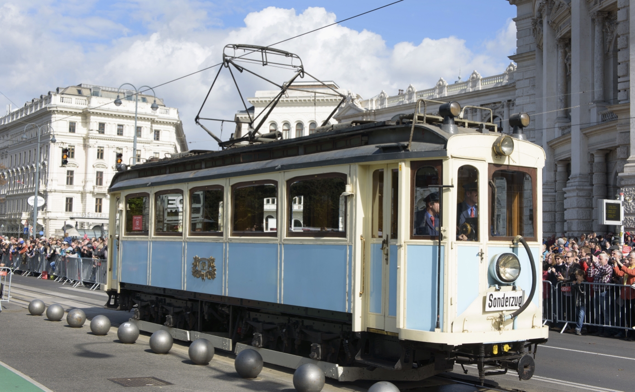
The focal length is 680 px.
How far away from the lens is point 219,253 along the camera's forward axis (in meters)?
10.6

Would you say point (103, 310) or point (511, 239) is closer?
point (511, 239)

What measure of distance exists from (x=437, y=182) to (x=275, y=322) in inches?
138

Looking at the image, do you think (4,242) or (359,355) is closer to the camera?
(359,355)

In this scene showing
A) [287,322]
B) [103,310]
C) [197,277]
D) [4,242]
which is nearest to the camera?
[287,322]

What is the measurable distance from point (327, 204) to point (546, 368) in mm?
4412

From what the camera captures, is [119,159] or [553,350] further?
[119,159]

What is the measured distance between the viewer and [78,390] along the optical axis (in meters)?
8.00

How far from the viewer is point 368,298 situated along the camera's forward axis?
8062mm

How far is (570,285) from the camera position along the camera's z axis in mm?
14898

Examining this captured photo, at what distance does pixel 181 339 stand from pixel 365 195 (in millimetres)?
5182

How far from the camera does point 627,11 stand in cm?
2306

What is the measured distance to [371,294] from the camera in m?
8.03

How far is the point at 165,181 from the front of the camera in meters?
12.2

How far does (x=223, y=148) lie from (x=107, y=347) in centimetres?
396

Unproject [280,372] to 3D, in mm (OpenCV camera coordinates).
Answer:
(-529, 2518, 9695)

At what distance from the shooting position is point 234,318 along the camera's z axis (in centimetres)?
1070

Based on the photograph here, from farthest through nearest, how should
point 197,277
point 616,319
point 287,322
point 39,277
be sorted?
point 39,277 → point 616,319 → point 197,277 → point 287,322

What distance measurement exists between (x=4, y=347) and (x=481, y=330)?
25.6 feet

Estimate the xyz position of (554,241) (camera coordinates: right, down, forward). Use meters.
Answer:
(8.48, 1.63, 24.25)

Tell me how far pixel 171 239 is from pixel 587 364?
7203 mm

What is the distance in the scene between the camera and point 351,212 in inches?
322

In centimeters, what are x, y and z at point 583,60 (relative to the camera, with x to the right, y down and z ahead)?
(1061, -538, 2698)
